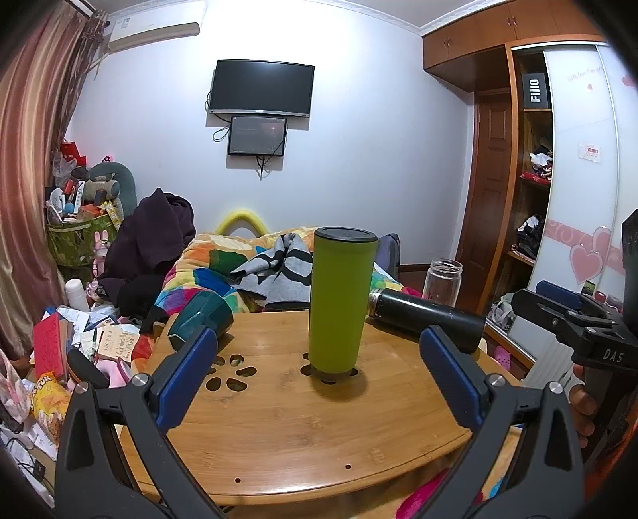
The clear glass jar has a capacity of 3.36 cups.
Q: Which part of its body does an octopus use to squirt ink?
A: An octopus squirts ink from its ink sac out through its siphon.
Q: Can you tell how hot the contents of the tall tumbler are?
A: No, I can't tell the temperature of what's inside it from a photo.
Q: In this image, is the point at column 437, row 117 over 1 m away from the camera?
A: Yes
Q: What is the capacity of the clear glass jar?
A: The clear glass jar has a capacity of 3.36 cups.
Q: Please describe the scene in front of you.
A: A wooden table with a green tumbler, a dark teal cup and a black bottle on it stands in a cluttered room. Behind it are colourful fabrics and a wall with two dark screens, with a pile of toys and papers on the left and an open wardrobe on the right. Black and blue gripper jaws reach in from the bottom, and another gripper is held by a hand at the right.
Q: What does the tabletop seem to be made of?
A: Wood, possibly bamboo.
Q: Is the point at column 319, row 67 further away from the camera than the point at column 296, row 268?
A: Yes
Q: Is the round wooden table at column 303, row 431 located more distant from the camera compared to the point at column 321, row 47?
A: No
